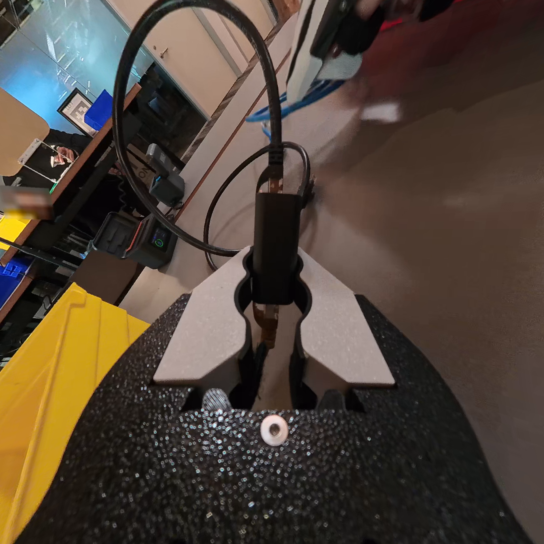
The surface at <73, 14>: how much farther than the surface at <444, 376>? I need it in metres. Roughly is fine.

2.44

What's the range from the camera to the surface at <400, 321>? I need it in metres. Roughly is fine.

0.13

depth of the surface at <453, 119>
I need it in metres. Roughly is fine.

0.17

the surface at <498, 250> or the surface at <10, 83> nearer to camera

surface at <498, 250>

